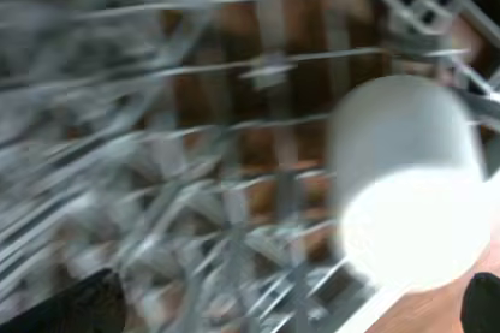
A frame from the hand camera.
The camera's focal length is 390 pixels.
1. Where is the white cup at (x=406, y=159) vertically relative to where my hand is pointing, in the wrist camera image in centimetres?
0.9 cm up
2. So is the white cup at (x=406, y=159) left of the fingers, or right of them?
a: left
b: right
b
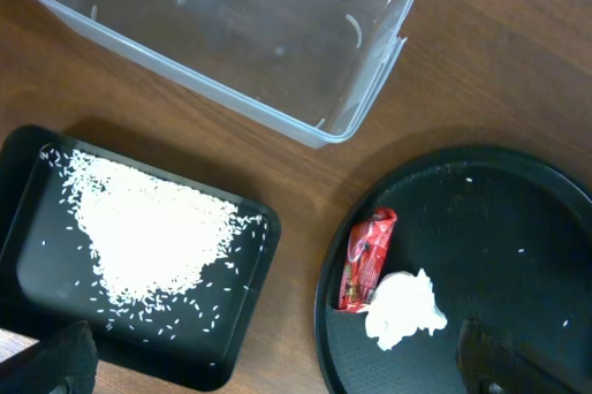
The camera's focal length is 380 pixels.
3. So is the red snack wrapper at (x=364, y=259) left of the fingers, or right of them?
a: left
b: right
b
